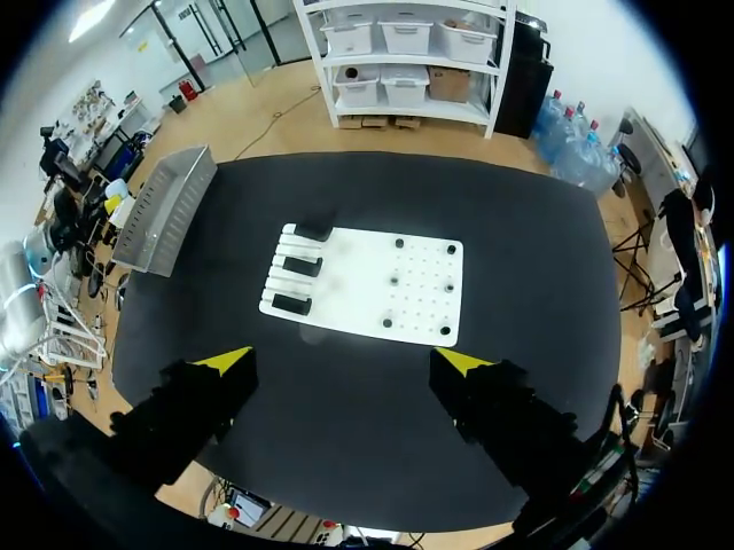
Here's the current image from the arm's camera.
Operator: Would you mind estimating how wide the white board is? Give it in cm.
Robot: About 15.6 centimetres
